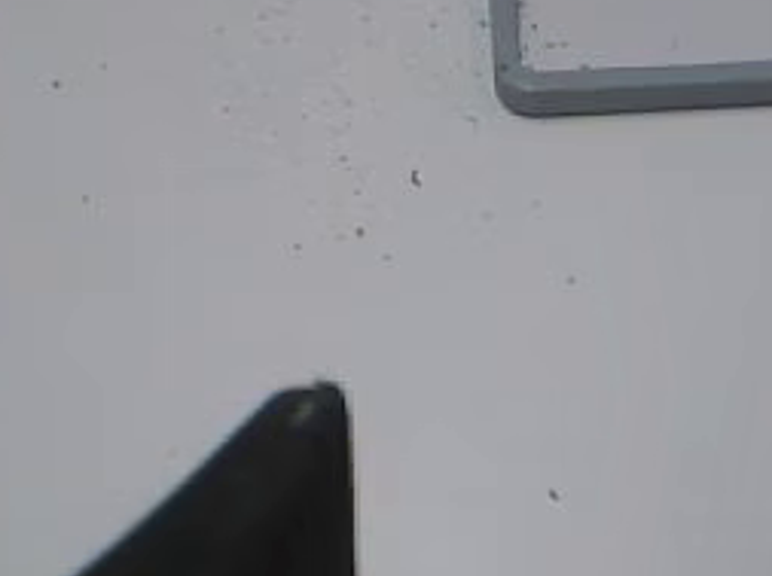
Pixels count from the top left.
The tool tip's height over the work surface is 215 millimeters.
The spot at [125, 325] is 0 millimeters above the work surface.
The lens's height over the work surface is 329 millimeters.
